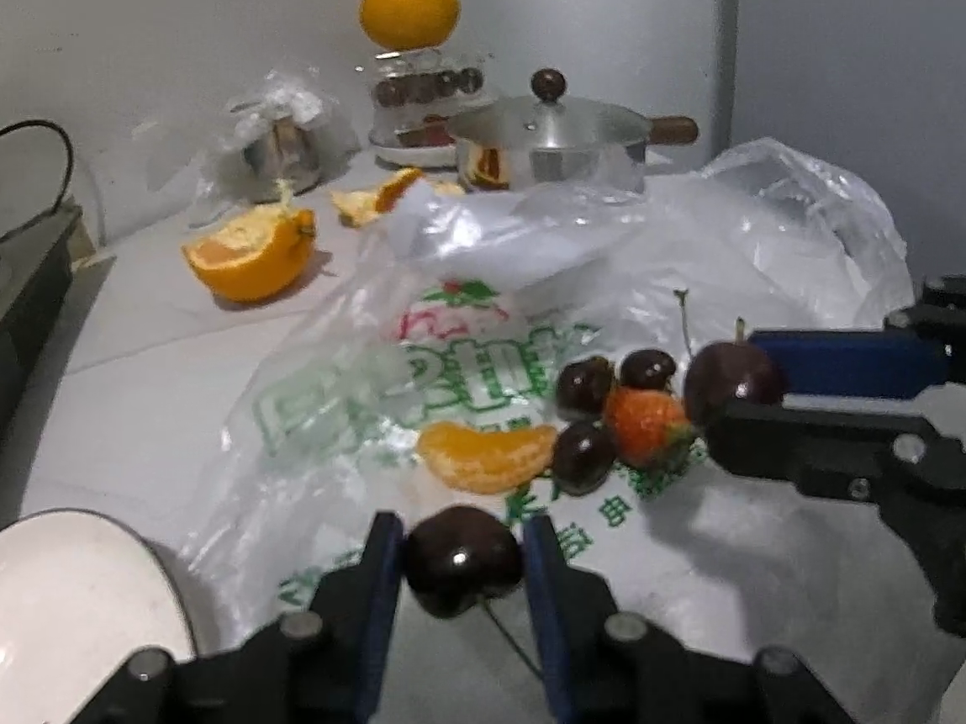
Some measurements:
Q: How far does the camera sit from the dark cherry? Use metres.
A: 0.109 metres
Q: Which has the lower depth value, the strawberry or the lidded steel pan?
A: The strawberry
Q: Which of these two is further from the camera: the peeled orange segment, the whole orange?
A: The whole orange
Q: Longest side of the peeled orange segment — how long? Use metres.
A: 0.054 metres
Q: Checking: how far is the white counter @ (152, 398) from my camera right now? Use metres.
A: 0.271 metres
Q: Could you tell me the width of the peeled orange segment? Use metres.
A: 0.026 metres
